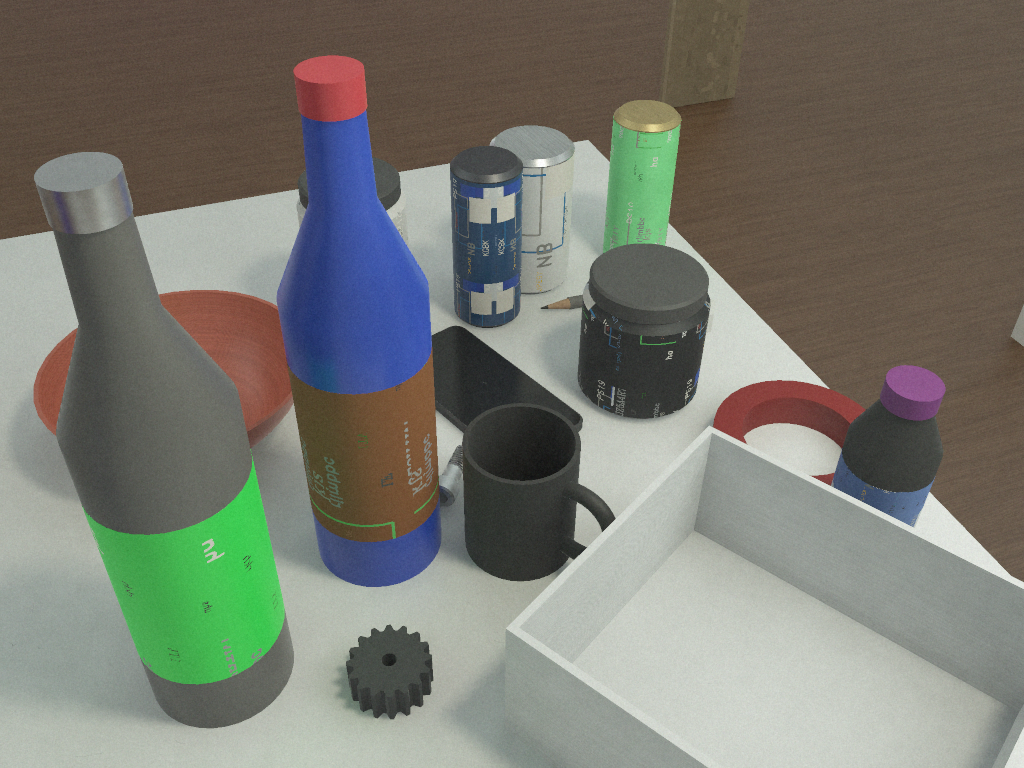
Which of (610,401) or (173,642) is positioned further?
(610,401)

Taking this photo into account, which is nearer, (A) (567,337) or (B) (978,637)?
(B) (978,637)

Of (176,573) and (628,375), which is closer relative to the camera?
(176,573)

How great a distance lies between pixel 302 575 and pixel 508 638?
178 millimetres

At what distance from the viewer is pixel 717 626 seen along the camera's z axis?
0.573 metres

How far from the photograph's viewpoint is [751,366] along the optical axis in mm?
760

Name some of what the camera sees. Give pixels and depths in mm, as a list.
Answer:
- can [641,173]: 794 mm
- jar [643,330]: 659 mm

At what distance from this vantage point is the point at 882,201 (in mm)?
2664

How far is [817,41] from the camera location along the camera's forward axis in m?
3.525

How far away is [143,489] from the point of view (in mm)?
411

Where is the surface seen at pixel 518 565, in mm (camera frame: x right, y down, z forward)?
(4, 107, 591)

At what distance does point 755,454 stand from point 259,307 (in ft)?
1.215

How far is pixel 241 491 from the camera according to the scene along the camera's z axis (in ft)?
1.470

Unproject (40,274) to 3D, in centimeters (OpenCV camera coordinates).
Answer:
(-39.6, -9.2, 84.5)

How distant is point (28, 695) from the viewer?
1.763 feet

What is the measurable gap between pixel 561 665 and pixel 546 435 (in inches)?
7.07

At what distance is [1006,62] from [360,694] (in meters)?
3.590

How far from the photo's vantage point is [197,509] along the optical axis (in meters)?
0.428
